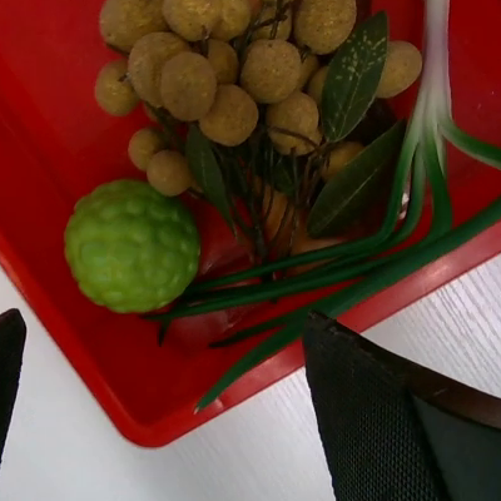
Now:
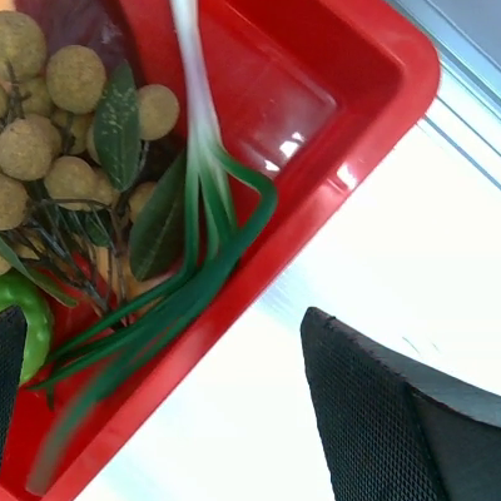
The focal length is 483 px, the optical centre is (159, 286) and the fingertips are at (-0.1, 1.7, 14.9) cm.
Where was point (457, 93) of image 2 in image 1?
out of view
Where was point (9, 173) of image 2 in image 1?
[252, 89]
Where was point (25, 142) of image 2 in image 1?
[283, 60]
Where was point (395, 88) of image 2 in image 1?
out of view
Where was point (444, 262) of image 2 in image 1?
out of view
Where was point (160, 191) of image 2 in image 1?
[370, 152]
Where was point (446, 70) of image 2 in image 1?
out of view
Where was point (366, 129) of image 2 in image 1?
out of view
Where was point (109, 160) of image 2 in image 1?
[332, 107]
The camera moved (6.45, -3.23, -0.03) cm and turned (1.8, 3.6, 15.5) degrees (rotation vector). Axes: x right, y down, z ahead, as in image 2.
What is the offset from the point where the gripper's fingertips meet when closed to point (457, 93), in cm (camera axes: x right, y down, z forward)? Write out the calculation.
Match in image 1: out of view, so can't triangulate
Depth by eye ≈ 25.7 cm
Right of the camera ≈ 16.3 cm
Down from the camera ≈ -10.5 cm
From the fingertips = (right, down, depth) - fingertips = (16.3, -10.5, 25.7) - (-0.1, 1.7, 14.9) = (16.4, -12.2, 10.8) cm
Would the fingertips close on that exact spot? no
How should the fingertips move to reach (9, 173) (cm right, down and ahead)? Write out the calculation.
Match in image 1: (252, 89)
Lens distortion: small
Without the rotation = (252, 89) rotated by (-1.8, -3.6, -15.5) degrees = (168, 94)
Parallax in x = 168 - 9 = 159 px
Pixels from centre = 168 - 159 = 9 px
Depth = (focal length × move right - pixels from centre × move ahead) / parallax = (483 × 6.45 - 9 × (-0.03)) / 159 = (3115.35 - (-0.27)) / 159 = 3115.62 / 159 = 19.6 cm
Right of the camera = (x - centre x) × depth / focal length = (9 - 159) × 19.6 / 483 = -6.1 cm
Down from the camera = (y - centre y) × depth / focal length = (173 - 286) × 19.6 / 483 = -4.6 cm
From the fingertips = (right, down, depth) - fingertips = (-6.1, -4.6, 19.6) - (-0.1, 1.7, 14.9) = (-6.0, -6.3, 4.7) cm
Would the fingertips close on that exact spot? no
